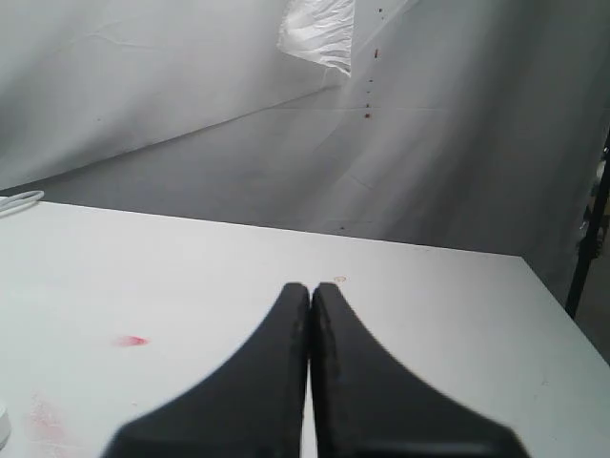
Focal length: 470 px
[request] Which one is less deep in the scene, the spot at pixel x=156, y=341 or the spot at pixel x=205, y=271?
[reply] That would be the spot at pixel x=156, y=341.
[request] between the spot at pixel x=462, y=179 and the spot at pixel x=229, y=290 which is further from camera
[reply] My answer is the spot at pixel x=462, y=179.
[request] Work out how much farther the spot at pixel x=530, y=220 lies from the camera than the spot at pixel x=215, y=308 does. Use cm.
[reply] 49.6 cm.
